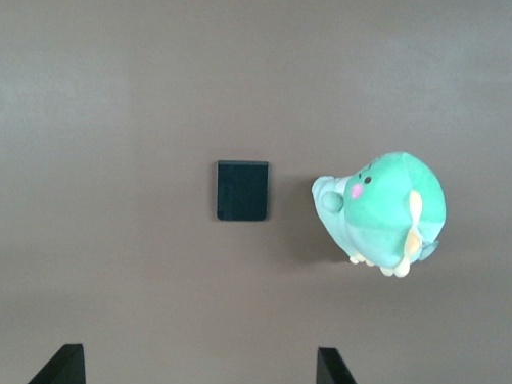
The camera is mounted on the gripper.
- horizontal and vertical end effector correction for the black phone: right by 32 millimetres; up by 45 millimetres
- the green plush dinosaur z-depth: 400 millimetres
- end effector advance needed to reach the black phone: 414 millimetres
- hand lateral shift for the green plush dinosaur: right by 172 millimetres
- the green plush dinosaur vertical misalignment, end effector frame: up by 35 millimetres
